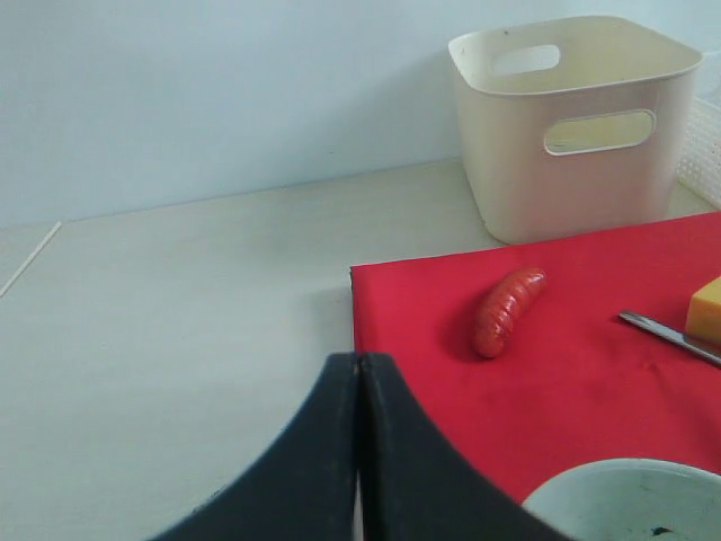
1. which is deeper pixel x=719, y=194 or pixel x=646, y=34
pixel x=646, y=34
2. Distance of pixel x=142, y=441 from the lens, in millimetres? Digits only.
395
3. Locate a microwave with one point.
Can't see any microwave.
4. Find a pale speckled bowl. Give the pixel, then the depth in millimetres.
x=631, y=495, 235 mm
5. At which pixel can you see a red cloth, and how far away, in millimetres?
x=564, y=361, 385 mm
